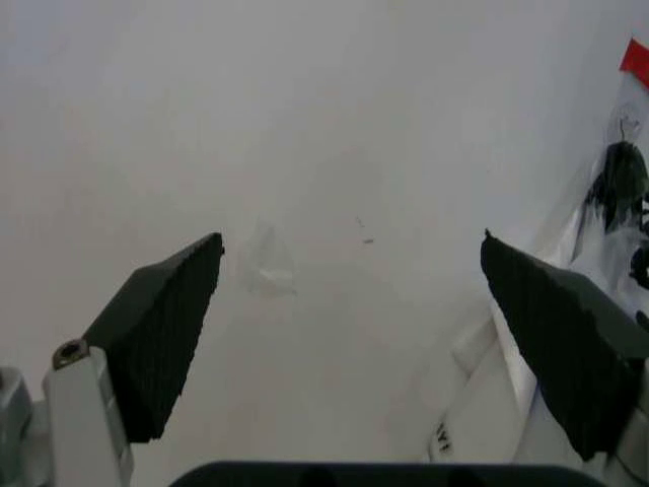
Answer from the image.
At which pixel can you see any bag, and how far away, in millimeters? -> <598, 255>, 333 mm
Compute the depth of pixel <60, 55> in camera coordinates. -> 356 mm
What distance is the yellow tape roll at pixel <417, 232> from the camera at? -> can't see any yellow tape roll
